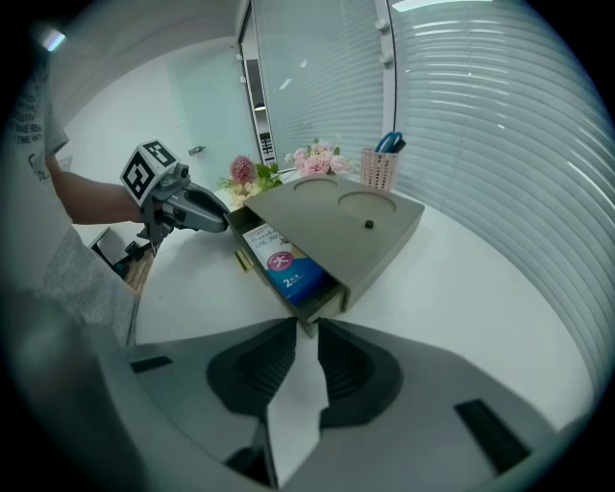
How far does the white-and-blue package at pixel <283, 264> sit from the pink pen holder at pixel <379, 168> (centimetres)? Approximately 28.0 cm.
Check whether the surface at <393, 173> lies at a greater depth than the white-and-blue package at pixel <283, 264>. Yes.
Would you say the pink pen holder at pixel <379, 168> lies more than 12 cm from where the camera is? Yes.
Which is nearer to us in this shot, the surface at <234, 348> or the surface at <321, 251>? The surface at <234, 348>.
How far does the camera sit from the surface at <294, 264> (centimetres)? Approximately 15.1 cm.
